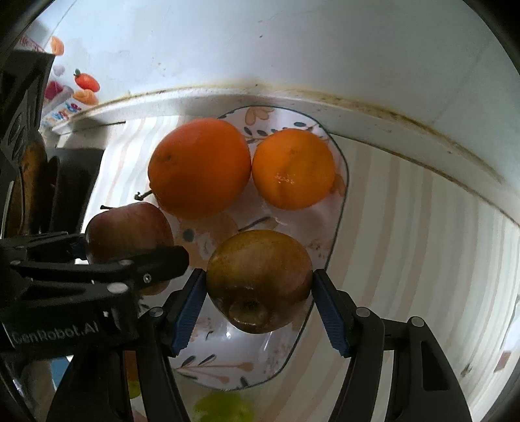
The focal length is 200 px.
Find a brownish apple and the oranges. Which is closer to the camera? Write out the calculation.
Brownish apple: at (256, 279), depth ≈ 9.5 cm
Oranges: at (198, 166), depth ≈ 12.2 cm
Depths: 9.5 < 12.2
Answer: brownish apple
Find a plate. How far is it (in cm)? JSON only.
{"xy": [338, 195], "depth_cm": 15.0}
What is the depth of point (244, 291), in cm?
9.5
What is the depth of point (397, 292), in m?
0.146
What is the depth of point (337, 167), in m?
0.152
